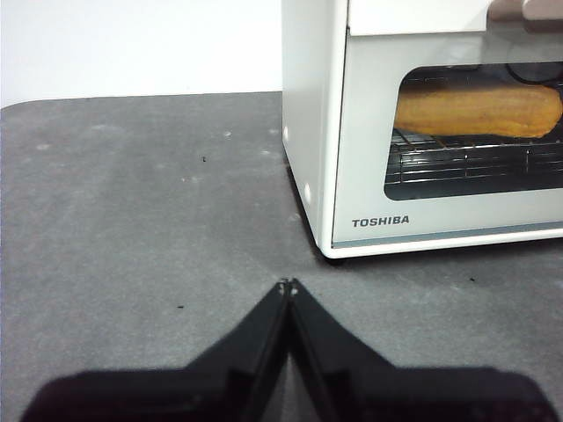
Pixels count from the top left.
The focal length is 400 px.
The approach-axis offset between the TCP and the corn near (480, 110) is 158 mm.
The side offset from the fingertips to the corn near (480, 110) works out to 122 mm right.
